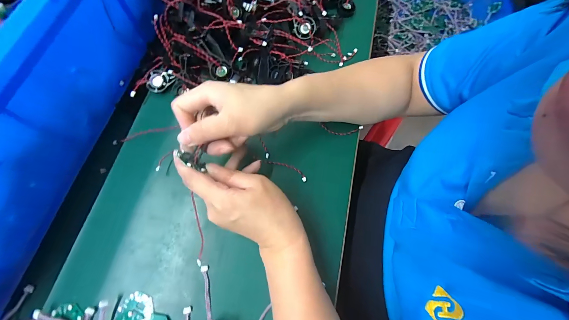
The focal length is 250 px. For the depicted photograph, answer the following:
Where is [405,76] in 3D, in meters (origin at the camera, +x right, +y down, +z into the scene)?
(0.154, -0.107, 0.323)

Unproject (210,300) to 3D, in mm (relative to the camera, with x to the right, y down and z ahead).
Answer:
(-80, 152, 273)

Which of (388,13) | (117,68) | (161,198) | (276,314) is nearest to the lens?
(276,314)

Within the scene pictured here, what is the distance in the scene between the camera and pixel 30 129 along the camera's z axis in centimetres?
25.2

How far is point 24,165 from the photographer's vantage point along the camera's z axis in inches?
10.28

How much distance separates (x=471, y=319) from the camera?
6.57 inches

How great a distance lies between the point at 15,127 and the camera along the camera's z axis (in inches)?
9.34

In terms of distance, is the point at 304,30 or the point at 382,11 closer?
the point at 304,30

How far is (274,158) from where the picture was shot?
1.076ft

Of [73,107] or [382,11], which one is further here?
[382,11]

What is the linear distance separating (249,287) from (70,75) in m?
0.309

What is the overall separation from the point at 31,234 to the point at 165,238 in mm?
142

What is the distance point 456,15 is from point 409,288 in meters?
0.855

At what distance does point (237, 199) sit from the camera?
8.86 inches

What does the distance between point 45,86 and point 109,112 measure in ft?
0.294

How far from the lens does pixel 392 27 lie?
0.710 m

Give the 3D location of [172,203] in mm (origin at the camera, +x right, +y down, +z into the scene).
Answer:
(-134, 52, 302)

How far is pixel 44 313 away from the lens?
0.251 m

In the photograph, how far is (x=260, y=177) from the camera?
9.64 inches

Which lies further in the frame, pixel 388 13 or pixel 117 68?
pixel 388 13

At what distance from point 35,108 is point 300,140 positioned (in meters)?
0.284

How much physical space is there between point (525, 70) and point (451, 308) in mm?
189

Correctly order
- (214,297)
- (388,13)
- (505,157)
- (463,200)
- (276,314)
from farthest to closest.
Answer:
(388,13) → (214,297) → (276,314) → (463,200) → (505,157)
